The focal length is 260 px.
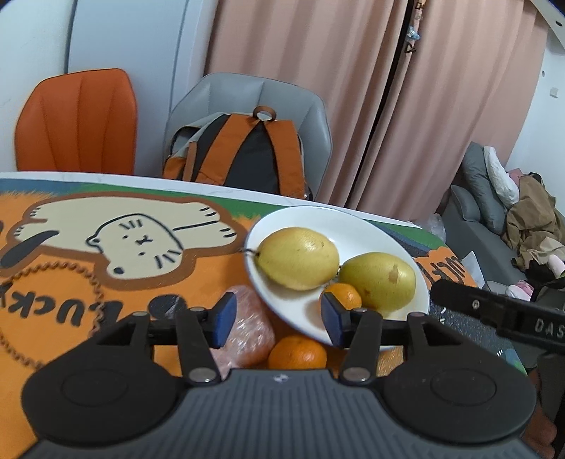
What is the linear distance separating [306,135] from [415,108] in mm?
1070

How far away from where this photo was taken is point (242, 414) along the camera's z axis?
46 millimetres

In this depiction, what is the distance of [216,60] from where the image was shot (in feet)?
3.58

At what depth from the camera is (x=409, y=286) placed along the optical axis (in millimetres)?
225

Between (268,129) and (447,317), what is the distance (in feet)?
1.91

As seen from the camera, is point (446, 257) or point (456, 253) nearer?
point (446, 257)

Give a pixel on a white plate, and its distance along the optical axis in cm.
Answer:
(317,218), 33.2 cm

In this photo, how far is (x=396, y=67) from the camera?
1.17m

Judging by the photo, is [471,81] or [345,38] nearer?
[345,38]

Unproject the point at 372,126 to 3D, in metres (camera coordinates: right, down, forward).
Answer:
(0.548, -0.645, 1.396)

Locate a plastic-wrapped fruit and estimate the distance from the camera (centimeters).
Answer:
(247, 325), 19.9 centimeters

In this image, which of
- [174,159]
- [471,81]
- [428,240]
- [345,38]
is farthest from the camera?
[471,81]

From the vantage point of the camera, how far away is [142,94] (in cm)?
75.7

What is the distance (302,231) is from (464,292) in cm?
15.0

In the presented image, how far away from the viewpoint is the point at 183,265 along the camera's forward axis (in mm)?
261

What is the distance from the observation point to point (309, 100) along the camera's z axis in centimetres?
68.9

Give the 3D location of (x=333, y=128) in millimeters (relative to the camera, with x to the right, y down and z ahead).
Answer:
(310, -615, 1401)

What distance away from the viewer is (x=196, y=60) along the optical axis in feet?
2.81

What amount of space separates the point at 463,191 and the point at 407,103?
2.800 ft

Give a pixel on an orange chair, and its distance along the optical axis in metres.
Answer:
(74, 119), 0.633 metres
